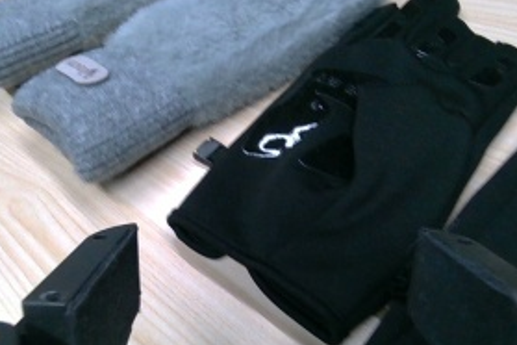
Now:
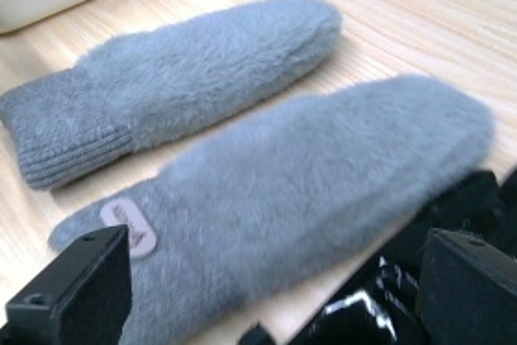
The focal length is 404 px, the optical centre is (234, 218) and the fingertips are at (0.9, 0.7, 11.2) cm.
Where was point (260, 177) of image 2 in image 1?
[193, 19]
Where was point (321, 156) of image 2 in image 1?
out of view
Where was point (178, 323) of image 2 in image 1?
[136, 129]
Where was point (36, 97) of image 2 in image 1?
out of view
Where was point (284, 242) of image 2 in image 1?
[220, 60]
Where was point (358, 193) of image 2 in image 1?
[280, 21]
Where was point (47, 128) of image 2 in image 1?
out of view
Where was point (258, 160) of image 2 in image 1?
[190, 7]
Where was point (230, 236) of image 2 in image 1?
[173, 63]
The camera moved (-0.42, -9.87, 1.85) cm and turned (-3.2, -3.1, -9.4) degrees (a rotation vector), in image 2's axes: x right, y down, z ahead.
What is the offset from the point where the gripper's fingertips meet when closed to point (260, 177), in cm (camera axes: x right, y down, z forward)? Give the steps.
Same point in image 1: (193, 19)
Lens distortion: small
With the camera's turn undone = (193, 19) rotated by (3.2, 3.1, 9.4) degrees = (250, -12)
Parallax in y = -12 - 177 = -189 px
Pixels from centre = -12 - 218 = -230 px
Depth = (focal length * move down - pixels from centre * move ahead) / parallax = (404 * (-9.87) - (-230) * 1.85) / (-189) = (-3987.48 - (-425.5)) / (-189) = -3561.98 / (-189) = 18.8 cm
Right of the camera = (x - centre x) * depth / focal length = (260 - 234) * 18.8 / 404 = 1.2 cm
Down from the camera = (y - centre y) * depth / focal length = (177 - 218) * 18.8 / 404 = -1.9 cm
Offset = (right, down, depth) - fingertips = (1.2, -1.9, 18.8) - (0.9, 0.7, 11.2) = (0.3, -2.6, 7.6) cm
Would closing now pinch that exact spot? no
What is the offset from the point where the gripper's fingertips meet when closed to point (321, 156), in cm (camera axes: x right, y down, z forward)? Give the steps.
Same point in image 1: out of view, so can't triangulate
Depth ≈ 19.4 cm
Right of the camera = (x - centre x) * depth / focal length = (321 - 234) * 19.4 / 404 = 4.2 cm
Down from the camera = (y - centre y) * depth / focal length = (156 - 218) * 19.4 / 404 = -3.0 cm
Offset = (right, down, depth) - fingertips = (4.2, -3.0, 19.4) - (0.9, 0.7, 11.2) = (3.3, -3.7, 8.2) cm
Would closing now pinch that exact spot? no
